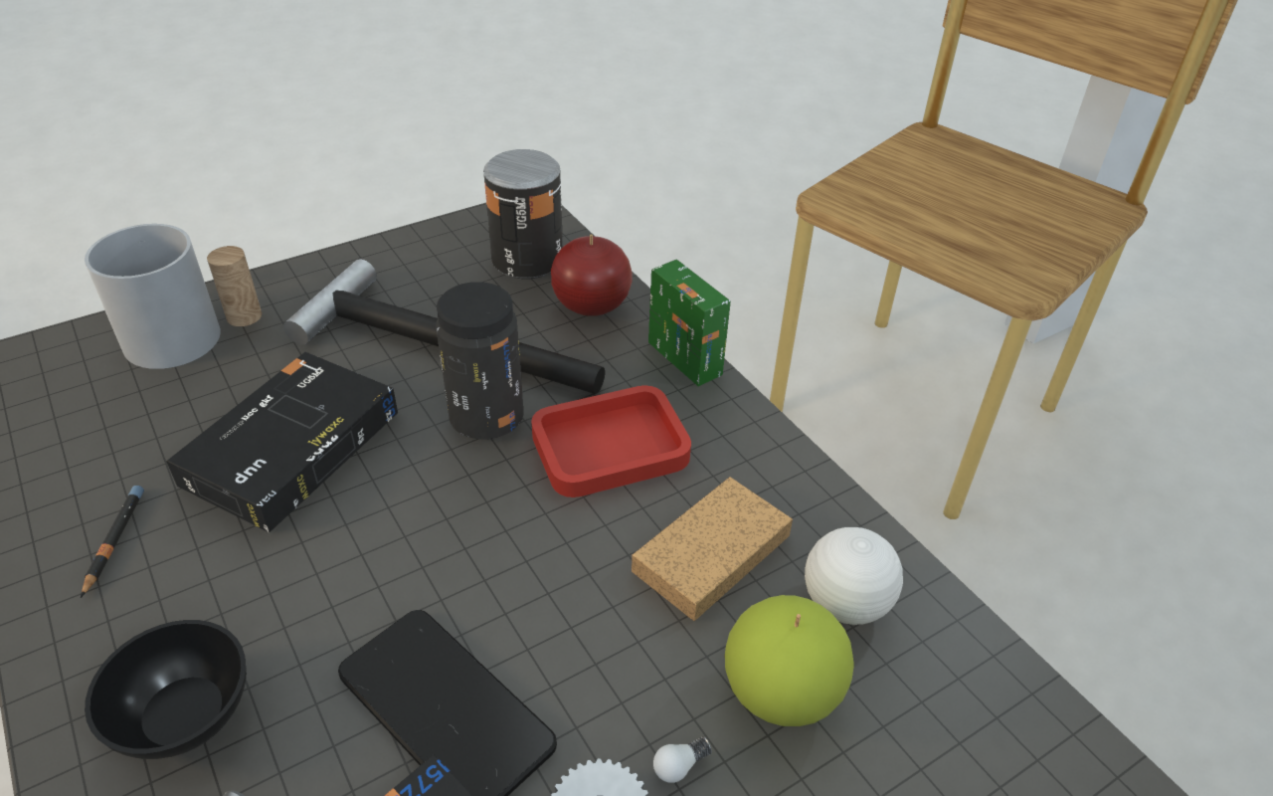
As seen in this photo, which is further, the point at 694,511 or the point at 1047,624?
the point at 1047,624

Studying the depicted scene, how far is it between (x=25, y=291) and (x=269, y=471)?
1.74m

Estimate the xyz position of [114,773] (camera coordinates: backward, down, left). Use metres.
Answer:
(-0.590, 0.229, 0.318)

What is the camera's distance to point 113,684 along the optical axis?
609mm

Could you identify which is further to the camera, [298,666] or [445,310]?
[445,310]

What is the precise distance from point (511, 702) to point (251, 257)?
1.85m

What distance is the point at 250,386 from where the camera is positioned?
85.4 centimetres

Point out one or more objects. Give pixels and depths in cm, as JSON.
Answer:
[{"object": "box", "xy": [688, 321], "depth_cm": 83.8}, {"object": "pen", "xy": [111, 537], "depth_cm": 71.5}]

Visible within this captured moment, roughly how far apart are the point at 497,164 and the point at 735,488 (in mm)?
408

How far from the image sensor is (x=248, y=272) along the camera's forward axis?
89.5cm

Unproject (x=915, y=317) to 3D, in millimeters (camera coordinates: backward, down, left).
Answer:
(-2101, -174, -605)

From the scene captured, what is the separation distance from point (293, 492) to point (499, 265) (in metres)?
0.34

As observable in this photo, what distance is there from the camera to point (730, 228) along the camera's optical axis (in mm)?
2352

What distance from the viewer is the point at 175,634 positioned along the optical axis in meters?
0.63

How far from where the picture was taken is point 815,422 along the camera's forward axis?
1848 millimetres

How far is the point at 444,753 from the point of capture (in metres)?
0.60

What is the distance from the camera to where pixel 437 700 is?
24.50 inches
